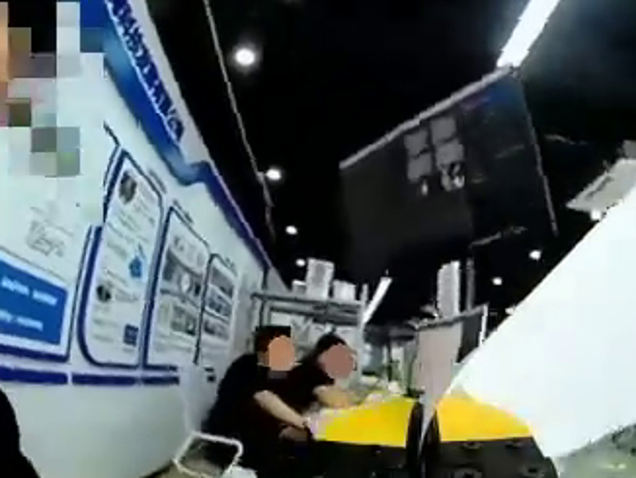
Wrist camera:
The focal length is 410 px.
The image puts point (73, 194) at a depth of five feet.
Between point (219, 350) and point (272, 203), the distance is six feet.
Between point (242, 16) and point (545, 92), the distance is seven feet.
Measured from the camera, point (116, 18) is five feet away.
